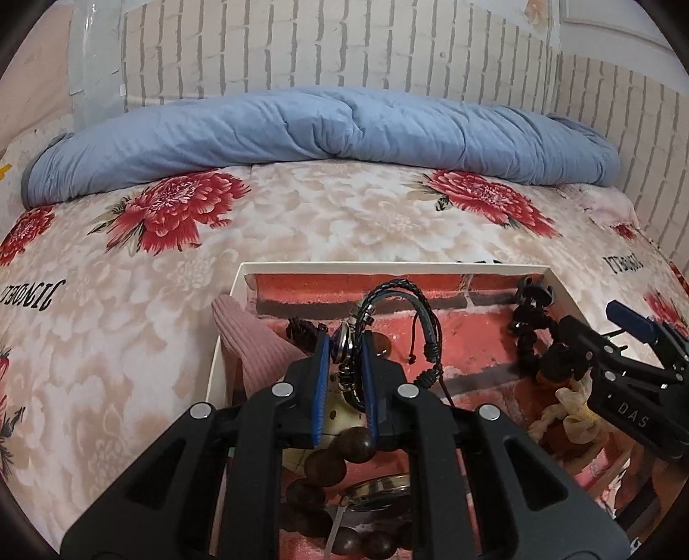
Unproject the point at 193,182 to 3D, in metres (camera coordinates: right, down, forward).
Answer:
(-0.273, -0.166, 0.408)

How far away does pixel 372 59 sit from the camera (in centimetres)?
68.2

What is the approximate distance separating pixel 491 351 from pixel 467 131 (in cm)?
52.8

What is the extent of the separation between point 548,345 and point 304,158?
507 mm

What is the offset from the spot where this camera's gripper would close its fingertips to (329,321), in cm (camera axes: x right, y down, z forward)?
(-1.2, 0.2, 7.8)

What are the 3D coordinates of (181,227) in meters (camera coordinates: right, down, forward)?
(-0.216, -0.063, 0.303)

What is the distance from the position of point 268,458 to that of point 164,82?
1.07m

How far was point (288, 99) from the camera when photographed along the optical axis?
0.46 meters

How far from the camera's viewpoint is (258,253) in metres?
0.27

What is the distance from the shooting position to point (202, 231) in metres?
0.30

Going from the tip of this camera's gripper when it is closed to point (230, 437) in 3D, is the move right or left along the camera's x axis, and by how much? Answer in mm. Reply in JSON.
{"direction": "left", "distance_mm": 33}

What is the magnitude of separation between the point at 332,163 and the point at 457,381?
456 millimetres

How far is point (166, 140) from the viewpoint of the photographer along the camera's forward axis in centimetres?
39.8

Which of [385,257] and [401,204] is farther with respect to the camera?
[401,204]

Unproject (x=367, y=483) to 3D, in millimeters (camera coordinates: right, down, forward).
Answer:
(10, 94, 93)

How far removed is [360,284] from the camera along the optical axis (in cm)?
22.8

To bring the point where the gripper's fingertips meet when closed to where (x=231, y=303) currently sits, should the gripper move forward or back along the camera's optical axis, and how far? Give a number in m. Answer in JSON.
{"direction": "forward", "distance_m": 0.035}

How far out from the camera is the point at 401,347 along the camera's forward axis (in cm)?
19.5

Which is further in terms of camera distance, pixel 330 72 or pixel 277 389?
pixel 330 72

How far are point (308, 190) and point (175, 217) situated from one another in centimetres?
20.5

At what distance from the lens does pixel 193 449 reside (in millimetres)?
49

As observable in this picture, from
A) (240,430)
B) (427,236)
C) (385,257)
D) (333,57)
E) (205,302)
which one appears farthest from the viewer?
(333,57)

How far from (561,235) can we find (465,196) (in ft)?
0.69

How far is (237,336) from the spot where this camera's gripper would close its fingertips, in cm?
6.5

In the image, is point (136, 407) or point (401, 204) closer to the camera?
point (136, 407)

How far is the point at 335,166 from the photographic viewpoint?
483mm

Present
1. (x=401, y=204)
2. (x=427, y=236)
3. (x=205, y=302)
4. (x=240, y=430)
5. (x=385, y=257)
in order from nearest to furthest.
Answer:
(x=240, y=430) < (x=205, y=302) < (x=385, y=257) < (x=427, y=236) < (x=401, y=204)
